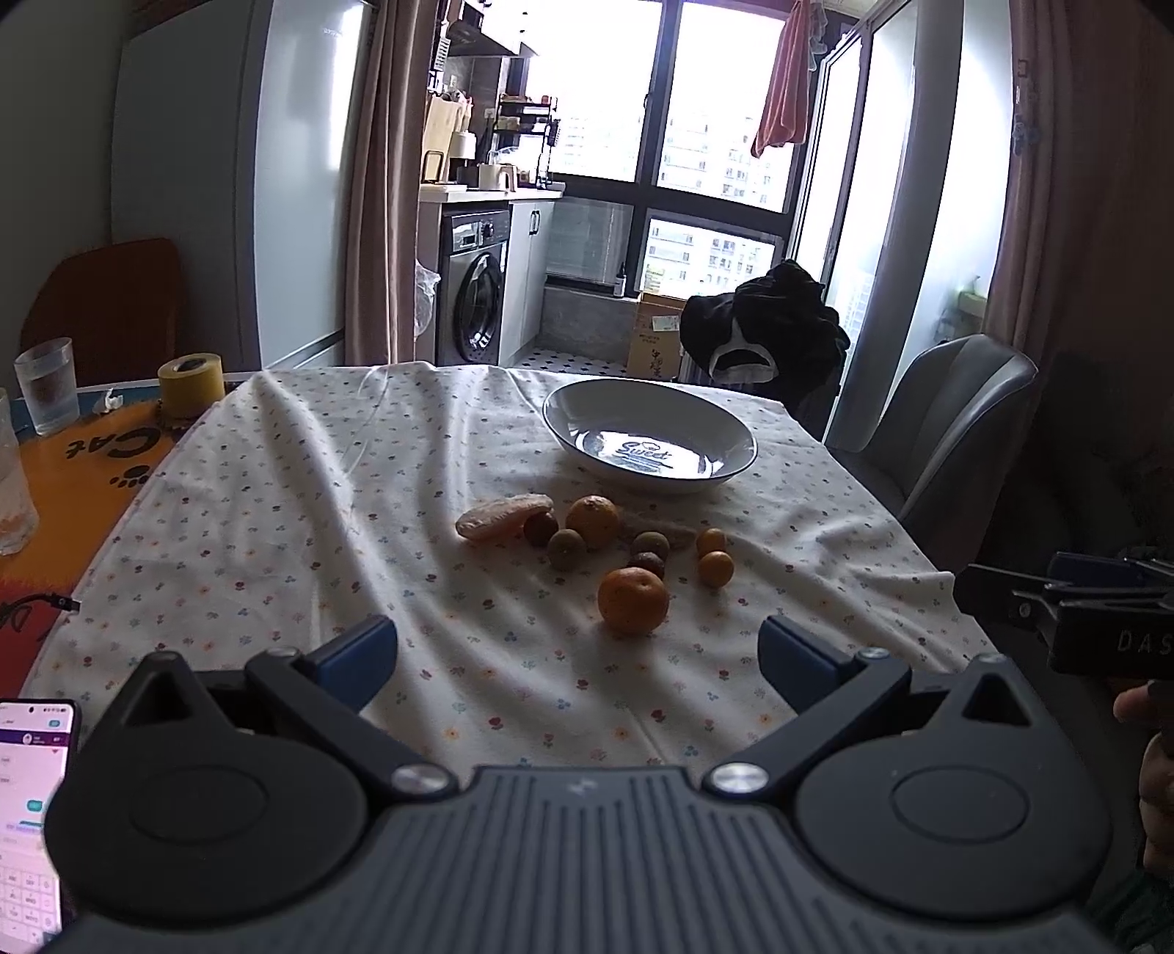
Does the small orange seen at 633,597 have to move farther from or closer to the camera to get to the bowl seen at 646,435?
Farther
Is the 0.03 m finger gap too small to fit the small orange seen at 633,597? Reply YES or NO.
YES
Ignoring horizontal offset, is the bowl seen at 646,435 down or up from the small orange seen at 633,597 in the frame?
Up
